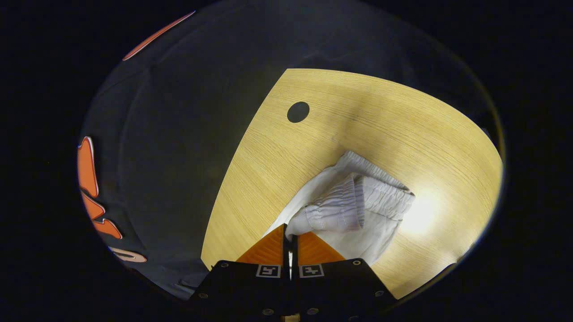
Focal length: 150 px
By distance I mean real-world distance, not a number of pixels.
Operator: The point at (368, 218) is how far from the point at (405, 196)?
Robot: 6.1 cm
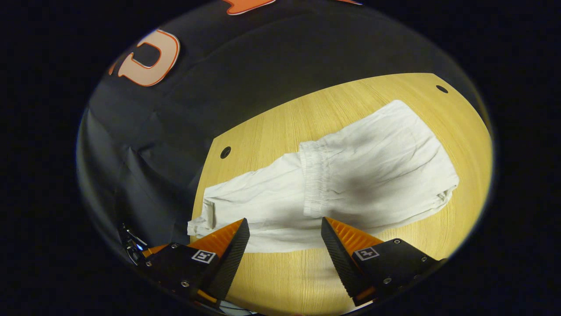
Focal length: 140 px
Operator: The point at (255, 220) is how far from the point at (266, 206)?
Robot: 4.5 cm
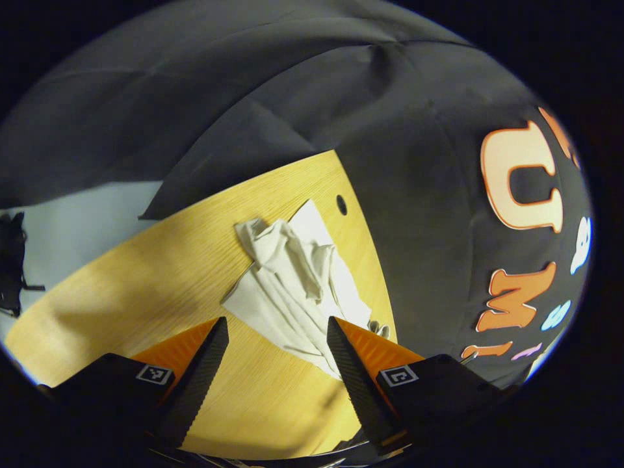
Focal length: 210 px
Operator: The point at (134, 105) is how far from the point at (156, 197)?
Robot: 35.3 cm
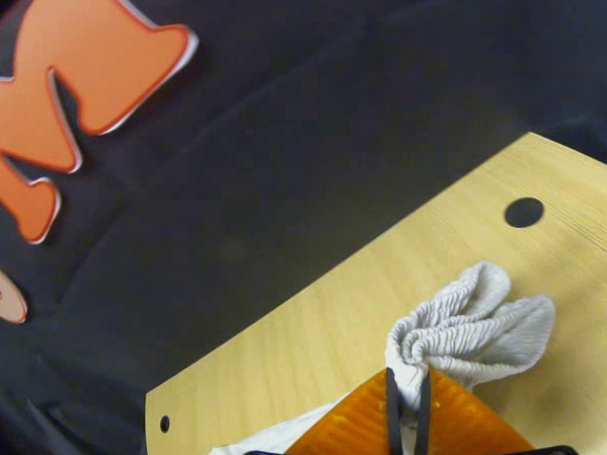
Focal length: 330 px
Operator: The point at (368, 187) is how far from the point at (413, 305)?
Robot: 21.0 cm
